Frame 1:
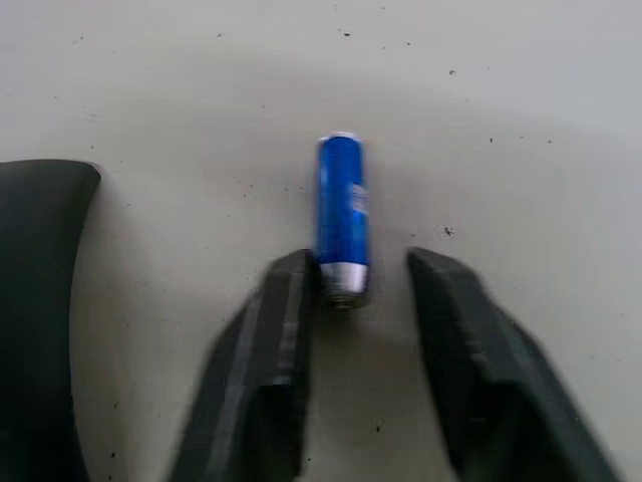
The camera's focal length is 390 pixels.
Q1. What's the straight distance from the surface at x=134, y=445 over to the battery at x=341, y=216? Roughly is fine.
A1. 7 centimetres

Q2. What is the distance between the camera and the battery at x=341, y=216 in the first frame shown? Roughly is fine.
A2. 10 centimetres

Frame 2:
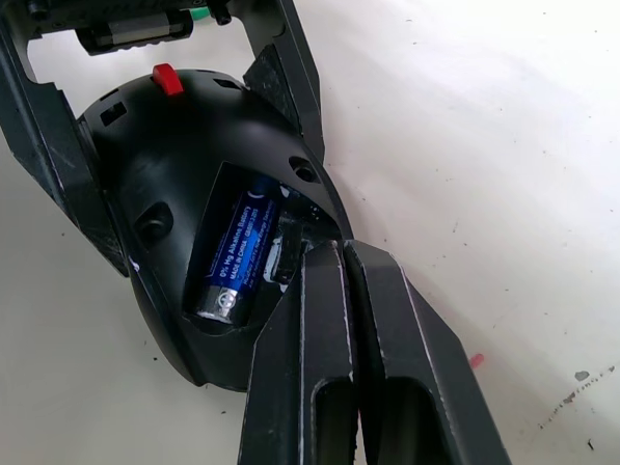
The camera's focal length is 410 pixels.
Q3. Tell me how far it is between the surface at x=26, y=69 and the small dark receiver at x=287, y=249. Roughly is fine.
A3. 8 centimetres

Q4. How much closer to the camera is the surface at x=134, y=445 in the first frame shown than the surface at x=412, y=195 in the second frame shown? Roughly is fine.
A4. 6 centimetres

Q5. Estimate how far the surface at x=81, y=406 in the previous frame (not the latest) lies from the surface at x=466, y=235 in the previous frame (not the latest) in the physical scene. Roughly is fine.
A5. 11 centimetres

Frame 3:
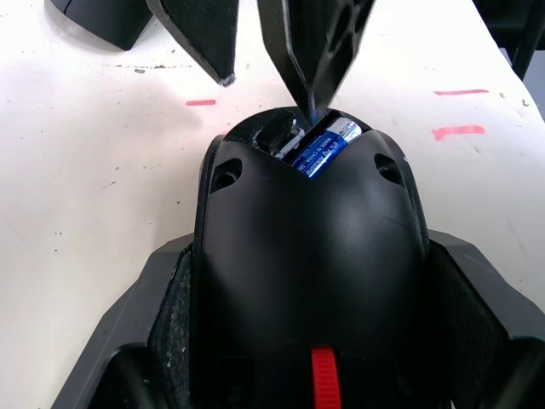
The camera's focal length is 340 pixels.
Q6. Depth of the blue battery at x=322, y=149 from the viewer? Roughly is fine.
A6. 9 centimetres

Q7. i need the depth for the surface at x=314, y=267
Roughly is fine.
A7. 7 centimetres

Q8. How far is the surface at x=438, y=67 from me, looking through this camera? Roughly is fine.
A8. 14 centimetres

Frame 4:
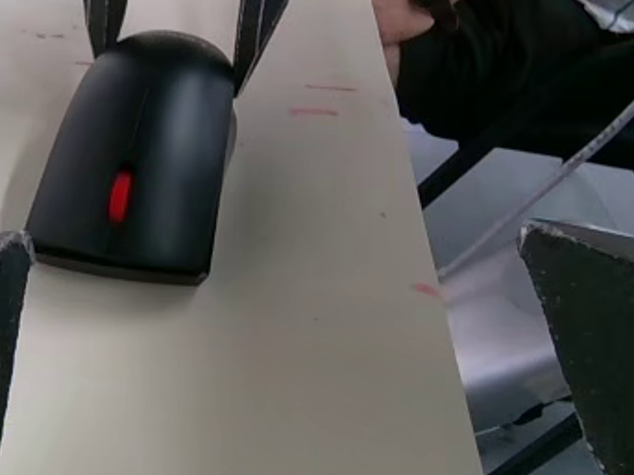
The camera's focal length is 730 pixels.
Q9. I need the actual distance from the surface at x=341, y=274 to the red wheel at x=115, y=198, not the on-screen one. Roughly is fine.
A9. 7 centimetres

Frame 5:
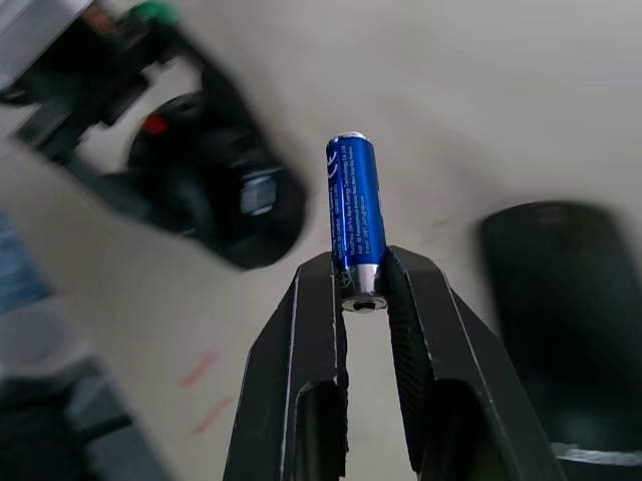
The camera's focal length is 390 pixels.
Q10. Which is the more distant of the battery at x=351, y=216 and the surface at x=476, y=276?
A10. The surface at x=476, y=276

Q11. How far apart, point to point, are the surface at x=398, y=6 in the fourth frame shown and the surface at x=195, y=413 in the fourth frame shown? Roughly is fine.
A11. 71 centimetres

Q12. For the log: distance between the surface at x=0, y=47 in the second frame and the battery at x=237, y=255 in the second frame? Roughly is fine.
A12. 8 centimetres

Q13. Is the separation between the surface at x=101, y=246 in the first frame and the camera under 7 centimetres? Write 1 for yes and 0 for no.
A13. 0

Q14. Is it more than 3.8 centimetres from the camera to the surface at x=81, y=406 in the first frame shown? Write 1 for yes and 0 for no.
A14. 1

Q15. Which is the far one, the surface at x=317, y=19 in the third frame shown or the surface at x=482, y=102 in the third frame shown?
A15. The surface at x=482, y=102 in the third frame shown

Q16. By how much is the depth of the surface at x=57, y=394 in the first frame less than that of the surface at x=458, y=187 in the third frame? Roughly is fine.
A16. 3 centimetres

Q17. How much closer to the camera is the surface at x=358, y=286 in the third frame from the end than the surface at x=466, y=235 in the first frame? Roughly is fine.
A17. 4 centimetres

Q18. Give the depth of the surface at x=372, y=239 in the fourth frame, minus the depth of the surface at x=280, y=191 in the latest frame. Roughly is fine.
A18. 6 centimetres

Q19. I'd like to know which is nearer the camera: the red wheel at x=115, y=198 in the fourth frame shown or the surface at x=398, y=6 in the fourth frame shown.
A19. The red wheel at x=115, y=198 in the fourth frame shown

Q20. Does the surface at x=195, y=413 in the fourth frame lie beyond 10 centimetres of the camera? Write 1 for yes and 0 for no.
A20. 1

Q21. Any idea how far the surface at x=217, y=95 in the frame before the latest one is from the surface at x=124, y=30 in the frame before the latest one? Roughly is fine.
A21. 10 centimetres

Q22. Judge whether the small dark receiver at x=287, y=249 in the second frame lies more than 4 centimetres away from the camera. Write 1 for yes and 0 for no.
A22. 1

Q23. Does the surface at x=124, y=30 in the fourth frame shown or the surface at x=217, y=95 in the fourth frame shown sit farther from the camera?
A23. The surface at x=124, y=30 in the fourth frame shown

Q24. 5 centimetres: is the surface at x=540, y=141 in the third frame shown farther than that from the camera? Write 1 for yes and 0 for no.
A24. 1

